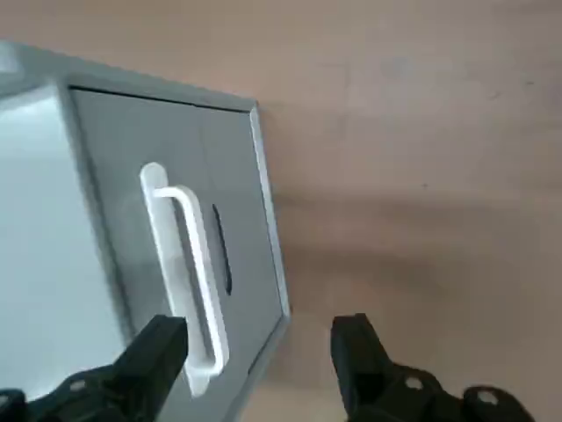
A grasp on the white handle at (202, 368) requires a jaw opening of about 3.9 centimeters.
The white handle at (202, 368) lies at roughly 28.9 centimeters from the camera.
